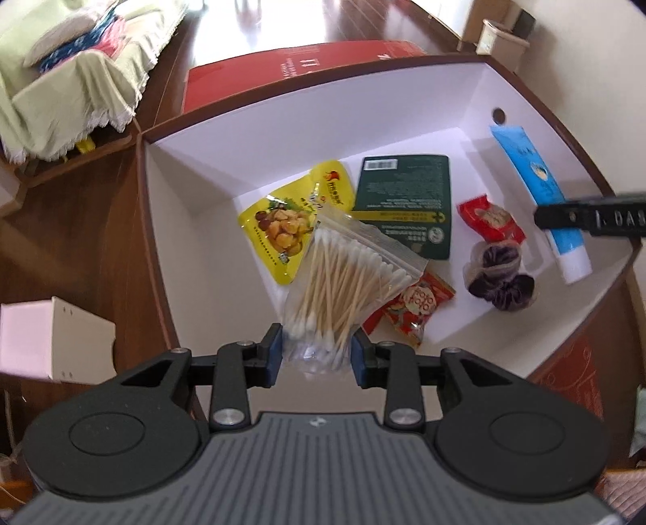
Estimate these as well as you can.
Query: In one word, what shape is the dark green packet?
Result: Rectangular
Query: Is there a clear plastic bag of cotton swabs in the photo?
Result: Yes, a clear bag of cotton swabs is in view.
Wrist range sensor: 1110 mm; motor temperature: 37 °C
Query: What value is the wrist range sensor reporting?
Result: The wrist range sensor is reporting 1110 mm.
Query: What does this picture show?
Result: A black gripper is at a bag of cotton swabs above a white-lined box holding snack packets, a blue and white tube and a dark scrunchie, in a room with a wooden floor.
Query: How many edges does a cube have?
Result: Twelve edges
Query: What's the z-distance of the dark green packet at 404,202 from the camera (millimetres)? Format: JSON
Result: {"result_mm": 248}
